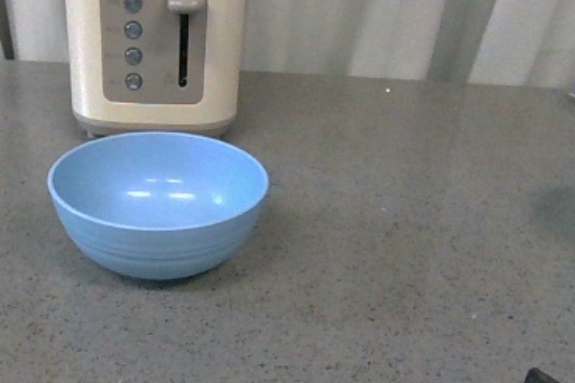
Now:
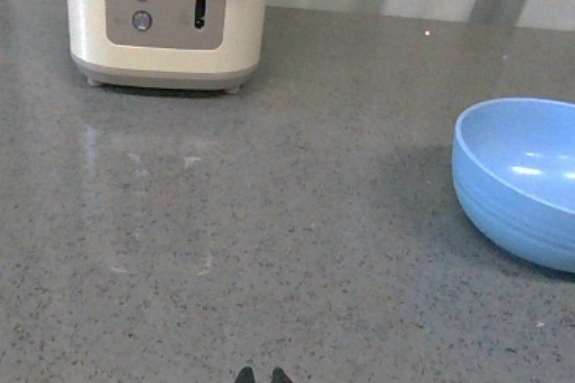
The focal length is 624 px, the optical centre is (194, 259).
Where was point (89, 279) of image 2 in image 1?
[91, 289]
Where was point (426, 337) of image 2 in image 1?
[375, 326]
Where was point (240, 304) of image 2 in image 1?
[219, 305]
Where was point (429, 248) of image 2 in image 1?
[381, 260]
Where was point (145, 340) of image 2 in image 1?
[138, 332]
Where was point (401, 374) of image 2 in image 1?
[352, 353]
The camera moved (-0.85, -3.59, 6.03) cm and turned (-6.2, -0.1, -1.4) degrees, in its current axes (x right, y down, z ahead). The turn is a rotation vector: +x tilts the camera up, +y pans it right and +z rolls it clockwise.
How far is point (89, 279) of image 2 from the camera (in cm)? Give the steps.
In image 1: (91, 289)
Lens distortion: small
Without the rotation = (91, 289) rotated by (6.2, 0.1, 1.4) degrees = (92, 219)
Parallax in y = 219 - 279 = -60 px
Pixels from centre = 219 - 259 = -40 px
Depth = (focal length * move down - pixels from centre * move ahead) / parallax = (624 * (-3.59) - (-40) * 6.03) / (-60) = (-2240.16 - (-241.2)) / (-60) = -1998.96 / (-60) = 33.3 cm
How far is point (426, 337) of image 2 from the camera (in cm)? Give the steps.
In image 1: (375, 326)
Lens distortion: small
Without the rotation = (375, 326) rotated by (6.2, 0.1, 1.4) degrees = (374, 263)
Parallax in y = 263 - 337 = -74 px
Pixels from centre = 263 - 259 = 4 px
Depth = (focal length * move down - pixels from centre * move ahead) / parallax = (624 * (-3.59) - 4 * 6.03) / (-74) = (-2240.16 - 24.12) / (-74) = -2264.28 / (-74) = 30.6 cm
